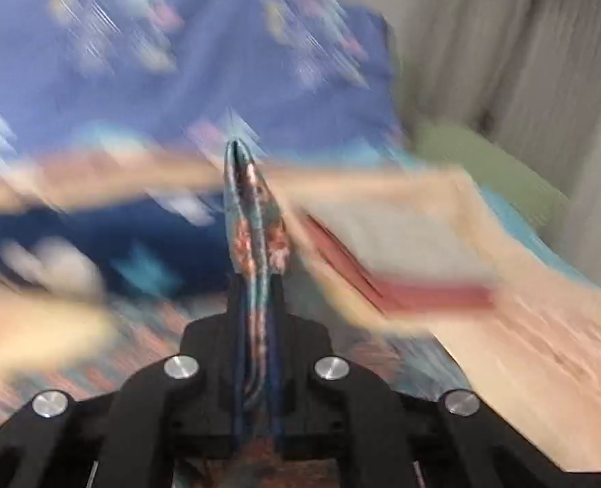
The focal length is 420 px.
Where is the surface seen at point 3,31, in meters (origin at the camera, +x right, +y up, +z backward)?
(-0.673, 0.464, -0.685)

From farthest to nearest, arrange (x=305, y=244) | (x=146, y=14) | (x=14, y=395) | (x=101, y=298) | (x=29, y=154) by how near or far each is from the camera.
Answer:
(x=146, y=14), (x=29, y=154), (x=305, y=244), (x=101, y=298), (x=14, y=395)

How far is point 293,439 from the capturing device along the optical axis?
7.3cm

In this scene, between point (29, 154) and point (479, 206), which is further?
point (479, 206)

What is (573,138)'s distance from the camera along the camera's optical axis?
1.09 metres

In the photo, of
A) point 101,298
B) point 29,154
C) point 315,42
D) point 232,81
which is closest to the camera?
point 101,298

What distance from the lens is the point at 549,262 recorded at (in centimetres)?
84.3

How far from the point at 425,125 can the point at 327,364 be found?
1.48m

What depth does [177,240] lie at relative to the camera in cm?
38.4

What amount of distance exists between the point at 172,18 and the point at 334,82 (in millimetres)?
506

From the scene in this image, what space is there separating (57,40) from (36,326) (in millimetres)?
767

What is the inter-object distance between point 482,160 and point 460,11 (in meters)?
0.65

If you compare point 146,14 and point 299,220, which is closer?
point 299,220

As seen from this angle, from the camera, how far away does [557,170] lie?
114.9cm

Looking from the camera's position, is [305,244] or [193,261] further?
[305,244]

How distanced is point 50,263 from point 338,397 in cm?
35.5

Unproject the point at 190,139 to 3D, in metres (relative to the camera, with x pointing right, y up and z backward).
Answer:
(-0.266, 0.251, -0.970)

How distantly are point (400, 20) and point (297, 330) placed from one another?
170.0 centimetres

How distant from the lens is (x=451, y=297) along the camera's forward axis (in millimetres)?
498

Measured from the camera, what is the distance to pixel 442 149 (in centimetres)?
129.7

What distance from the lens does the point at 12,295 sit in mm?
340

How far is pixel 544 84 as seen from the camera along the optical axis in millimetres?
1142

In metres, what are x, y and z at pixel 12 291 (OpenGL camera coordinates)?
(-0.280, -0.058, -0.344)
